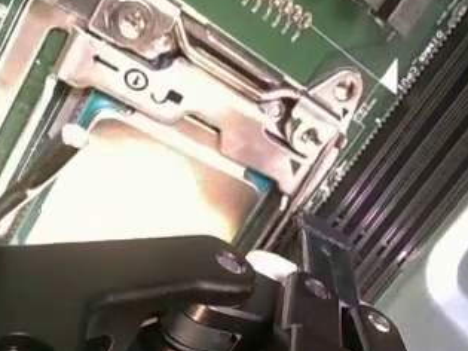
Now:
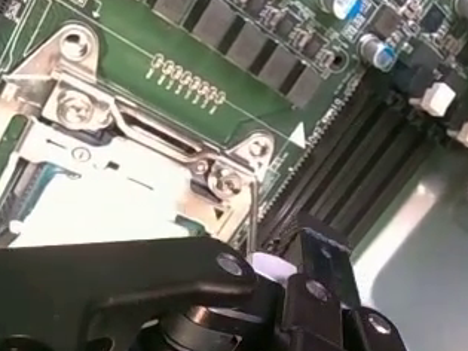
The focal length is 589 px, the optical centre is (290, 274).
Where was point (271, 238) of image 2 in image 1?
[348, 209]
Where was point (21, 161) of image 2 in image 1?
[61, 85]
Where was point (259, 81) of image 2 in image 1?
out of view
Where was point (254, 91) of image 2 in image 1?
[345, 15]
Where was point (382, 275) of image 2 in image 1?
out of view
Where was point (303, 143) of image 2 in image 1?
[395, 87]
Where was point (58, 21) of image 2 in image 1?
out of view
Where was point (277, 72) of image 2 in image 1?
out of view
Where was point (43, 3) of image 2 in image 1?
out of view
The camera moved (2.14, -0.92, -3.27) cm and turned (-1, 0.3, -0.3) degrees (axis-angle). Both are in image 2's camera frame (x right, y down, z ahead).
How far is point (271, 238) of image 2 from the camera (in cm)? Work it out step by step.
In image 1: (348, 209)
Lens distortion: small
Without the rotation = (348, 209) rotated by (1, -0.3, 0.3) degrees = (345, 199)
Disparity in x = 345 - 271 = 74 px
Pixels from centre = 345 - 290 = 55 px
Depth = (focal length · move right - pixels from centre · move ahead) / disparity = (589 · 2.14 - 55 · (-3.27)) / 74 = (1260.46 - (-179.85)) / 74 = 1440.31 / 74 = 19.5 cm
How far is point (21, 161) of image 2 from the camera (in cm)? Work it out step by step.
In image 1: (61, 85)
Lens distortion: small
Without the rotation = (61, 85) rotated by (1, -0.3, 0.3) degrees = (57, 72)
Disparity in y = 72 - 161 = -89 px
Pixels from centre = 72 - 274 = -202 px
Depth = (focal length · move down - pixels from centre · move ahead) / disparity = (589 · (-0.92) - (-202) · (-3.27)) / (-89) = (-541.88 - 660.54) / (-89) = -1202.42 / (-89) = 13.5 cm
